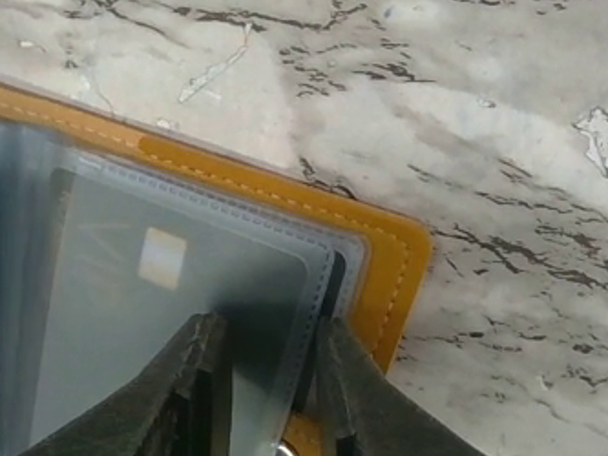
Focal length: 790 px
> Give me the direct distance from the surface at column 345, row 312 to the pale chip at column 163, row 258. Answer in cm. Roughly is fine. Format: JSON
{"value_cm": 4}
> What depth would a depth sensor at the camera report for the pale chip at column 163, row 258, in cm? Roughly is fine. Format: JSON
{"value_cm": 15}
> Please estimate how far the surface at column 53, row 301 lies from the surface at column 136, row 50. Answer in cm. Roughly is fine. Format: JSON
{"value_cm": 5}
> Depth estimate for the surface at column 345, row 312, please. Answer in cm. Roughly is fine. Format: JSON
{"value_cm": 15}
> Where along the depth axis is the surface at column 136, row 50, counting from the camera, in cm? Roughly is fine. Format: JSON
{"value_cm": 15}
